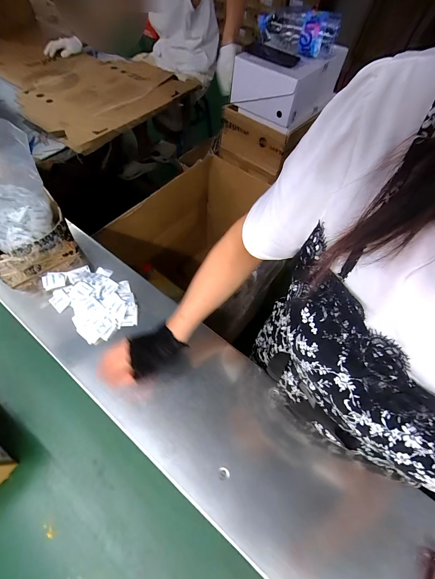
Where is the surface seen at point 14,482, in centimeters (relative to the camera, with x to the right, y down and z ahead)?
(-33.8, 32.2, 43.5)

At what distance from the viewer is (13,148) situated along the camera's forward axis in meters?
0.48

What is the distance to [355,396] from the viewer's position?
23.0cm

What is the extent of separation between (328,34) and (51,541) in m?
1.32

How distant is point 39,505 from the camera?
419mm

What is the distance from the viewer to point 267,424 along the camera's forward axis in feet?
1.92

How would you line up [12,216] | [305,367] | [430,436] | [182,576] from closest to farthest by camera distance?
[430,436], [305,367], [182,576], [12,216]

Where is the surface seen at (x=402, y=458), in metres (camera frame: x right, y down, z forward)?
(0.157, 0.143, 0.221)

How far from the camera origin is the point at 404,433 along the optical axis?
0.21 metres

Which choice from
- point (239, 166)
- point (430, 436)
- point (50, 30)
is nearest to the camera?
point (430, 436)

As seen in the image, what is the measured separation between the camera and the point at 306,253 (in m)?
0.24

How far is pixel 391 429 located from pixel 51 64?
165.7 cm

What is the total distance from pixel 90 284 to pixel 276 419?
1.609ft

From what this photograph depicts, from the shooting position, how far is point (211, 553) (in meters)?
0.41

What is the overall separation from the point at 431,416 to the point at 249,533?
34.1 cm

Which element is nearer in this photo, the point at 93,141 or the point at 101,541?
the point at 101,541

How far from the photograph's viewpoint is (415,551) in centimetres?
38.4

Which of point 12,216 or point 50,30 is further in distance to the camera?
point 50,30

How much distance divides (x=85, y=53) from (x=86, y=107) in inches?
19.74

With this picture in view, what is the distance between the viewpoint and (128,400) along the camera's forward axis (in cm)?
46.0

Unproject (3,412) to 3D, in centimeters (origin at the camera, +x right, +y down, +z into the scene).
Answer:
(-39.8, 22.8, 48.5)

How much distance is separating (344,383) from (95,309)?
472 millimetres

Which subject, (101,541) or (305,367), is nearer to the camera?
(305,367)
